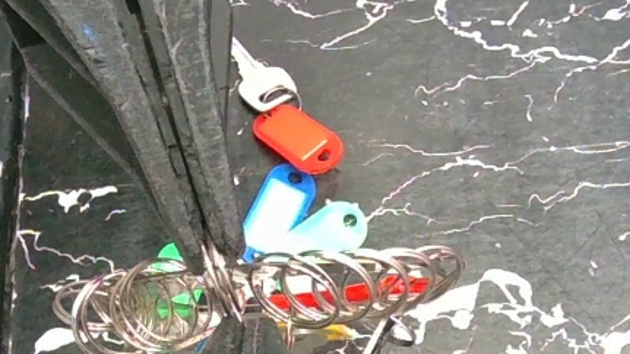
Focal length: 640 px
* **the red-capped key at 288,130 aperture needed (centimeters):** 2
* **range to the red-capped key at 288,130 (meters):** 0.28
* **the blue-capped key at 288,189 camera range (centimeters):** 27
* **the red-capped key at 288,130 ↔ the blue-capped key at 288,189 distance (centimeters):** 3
